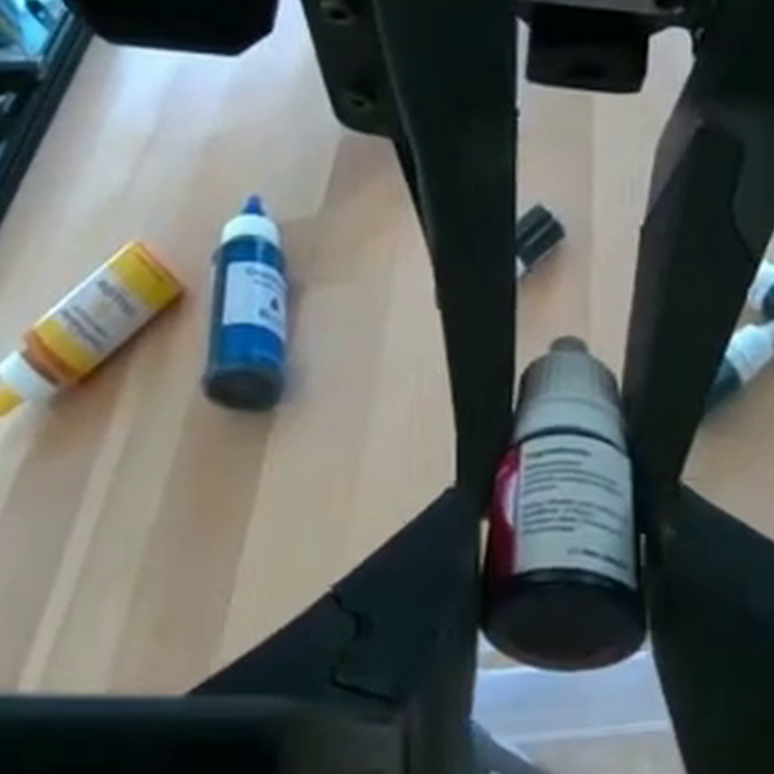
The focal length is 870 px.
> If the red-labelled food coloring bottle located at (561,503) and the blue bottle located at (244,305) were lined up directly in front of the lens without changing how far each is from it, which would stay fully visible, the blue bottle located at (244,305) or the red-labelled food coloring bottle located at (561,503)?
the red-labelled food coloring bottle
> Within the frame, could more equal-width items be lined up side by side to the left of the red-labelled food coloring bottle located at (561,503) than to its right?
yes
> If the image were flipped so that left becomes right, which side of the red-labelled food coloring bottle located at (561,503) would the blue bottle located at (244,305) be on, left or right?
right
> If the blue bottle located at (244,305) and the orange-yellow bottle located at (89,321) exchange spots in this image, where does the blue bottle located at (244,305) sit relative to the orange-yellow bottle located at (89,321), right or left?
left
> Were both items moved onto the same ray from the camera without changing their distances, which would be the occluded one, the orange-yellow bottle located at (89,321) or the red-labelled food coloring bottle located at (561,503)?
the orange-yellow bottle
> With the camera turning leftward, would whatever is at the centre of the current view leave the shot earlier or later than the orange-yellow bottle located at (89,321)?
earlier
